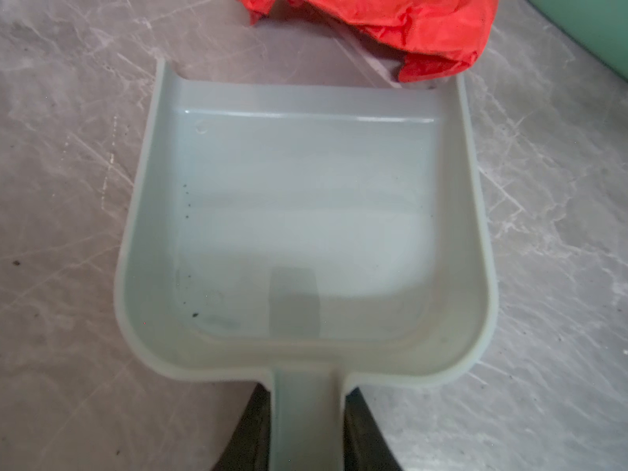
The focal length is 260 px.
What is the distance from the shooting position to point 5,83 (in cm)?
11.5

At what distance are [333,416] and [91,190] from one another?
124 millimetres

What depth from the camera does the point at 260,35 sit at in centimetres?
12.8

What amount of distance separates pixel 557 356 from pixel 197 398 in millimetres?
141

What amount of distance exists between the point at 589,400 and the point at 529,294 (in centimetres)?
4.1

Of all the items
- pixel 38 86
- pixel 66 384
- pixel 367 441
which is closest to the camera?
pixel 367 441

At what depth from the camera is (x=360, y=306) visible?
0.10 metres

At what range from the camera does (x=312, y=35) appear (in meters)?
0.13

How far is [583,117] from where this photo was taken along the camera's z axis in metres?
0.13

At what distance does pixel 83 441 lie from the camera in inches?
3.63

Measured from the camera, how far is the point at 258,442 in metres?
0.07

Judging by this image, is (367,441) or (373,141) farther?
(373,141)

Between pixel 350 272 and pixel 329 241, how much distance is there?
1.5 cm

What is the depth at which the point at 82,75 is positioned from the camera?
0.12 metres

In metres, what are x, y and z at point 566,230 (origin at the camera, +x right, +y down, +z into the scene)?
(0.112, -0.002, 0.119)

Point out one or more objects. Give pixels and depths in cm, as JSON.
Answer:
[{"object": "red scrap", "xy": [387, 28], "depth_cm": 10.2}, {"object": "pale dustpan", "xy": [306, 212], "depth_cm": 11.2}, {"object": "tabletop", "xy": [41, 204], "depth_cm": 10.6}]

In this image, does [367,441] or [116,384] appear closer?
[367,441]

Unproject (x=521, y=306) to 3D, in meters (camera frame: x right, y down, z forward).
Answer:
(0.086, 0.027, 0.112)
